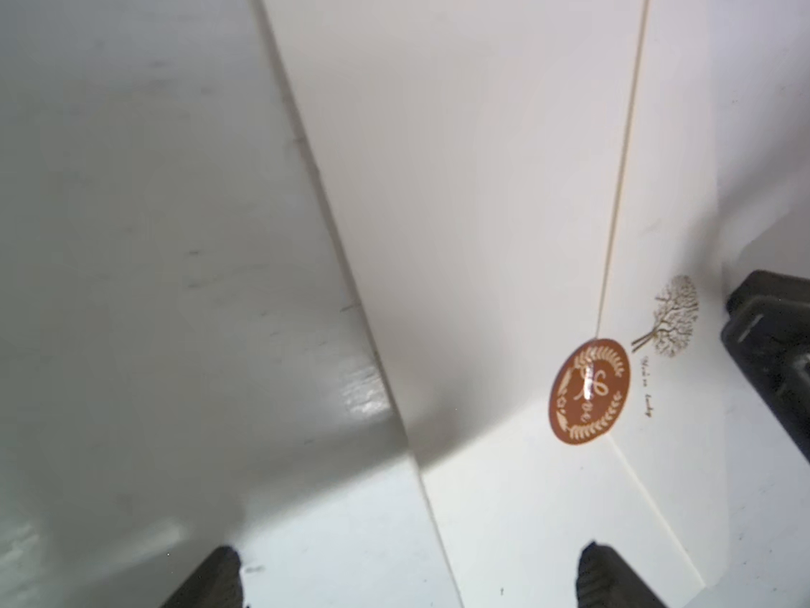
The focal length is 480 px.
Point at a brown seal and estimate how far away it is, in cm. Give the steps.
Position in the image: (590, 385)
Opposite edges: (569, 443), (610, 339)
Size in pixels = sqrt((610 - 569)^2 + (443 - 339)^2) = 112 px
Actual size: about 3.0 cm
Depth = focal length * actual size / size in pixels = 480 * 3.0 / 112 = 12.9 cm
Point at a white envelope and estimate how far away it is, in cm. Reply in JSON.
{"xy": [471, 59], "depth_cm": 9.4}
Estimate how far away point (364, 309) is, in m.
0.099
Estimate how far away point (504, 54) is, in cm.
9.7
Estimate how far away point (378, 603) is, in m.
0.120
